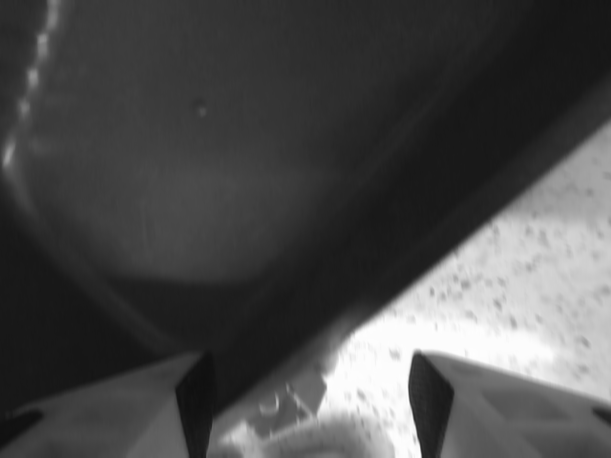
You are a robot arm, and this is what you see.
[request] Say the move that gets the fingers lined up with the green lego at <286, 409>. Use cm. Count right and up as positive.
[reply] [-1.0, -5.9]
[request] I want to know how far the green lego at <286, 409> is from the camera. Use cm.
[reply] 15.1
